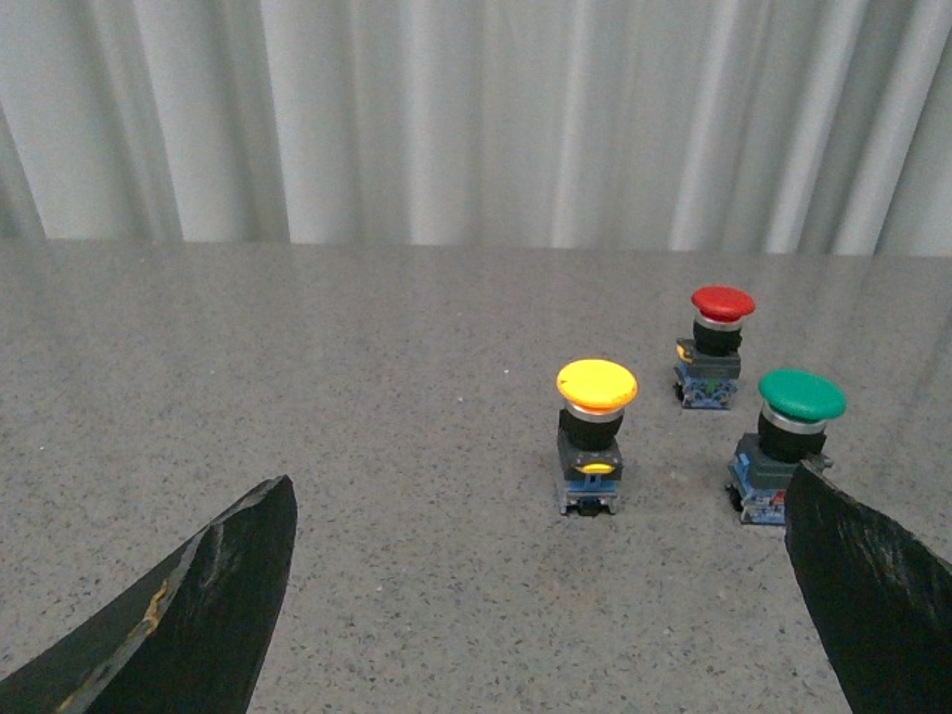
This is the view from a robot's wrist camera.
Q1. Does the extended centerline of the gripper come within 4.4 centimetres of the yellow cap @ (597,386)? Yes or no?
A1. no

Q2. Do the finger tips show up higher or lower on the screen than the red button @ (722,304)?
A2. lower

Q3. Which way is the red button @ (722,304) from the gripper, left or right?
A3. right

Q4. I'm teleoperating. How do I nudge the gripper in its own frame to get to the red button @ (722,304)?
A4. right by 14.3 centimetres; down by 8.0 centimetres; forward by 25.7 centimetres

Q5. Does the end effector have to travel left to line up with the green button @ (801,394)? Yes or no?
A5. no

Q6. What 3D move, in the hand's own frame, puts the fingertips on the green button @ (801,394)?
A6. right by 14.0 centimetres; down by 7.7 centimetres; forward by 14.9 centimetres

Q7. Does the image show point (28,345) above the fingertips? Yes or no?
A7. yes

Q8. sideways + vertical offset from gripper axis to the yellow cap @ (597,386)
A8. right by 4.9 centimetres; down by 8.0 centimetres

